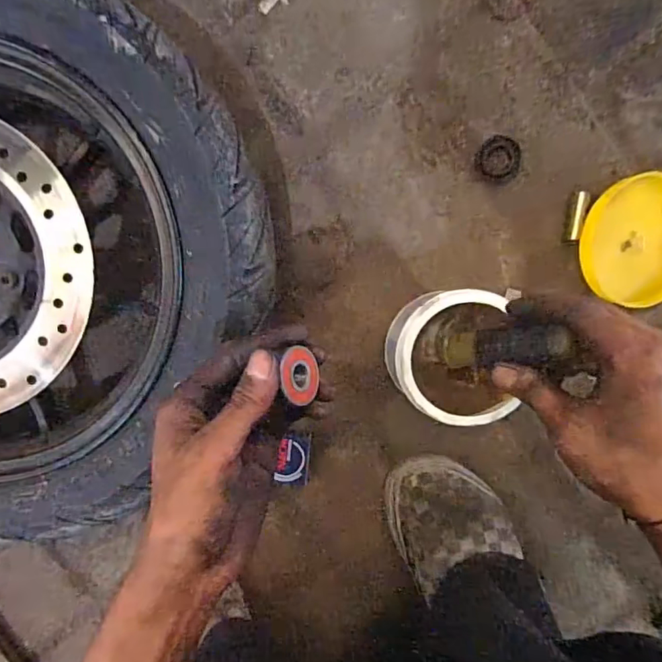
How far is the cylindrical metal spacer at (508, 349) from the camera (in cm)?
34.5
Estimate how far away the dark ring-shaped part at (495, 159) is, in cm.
43.0
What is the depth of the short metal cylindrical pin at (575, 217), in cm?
43.4
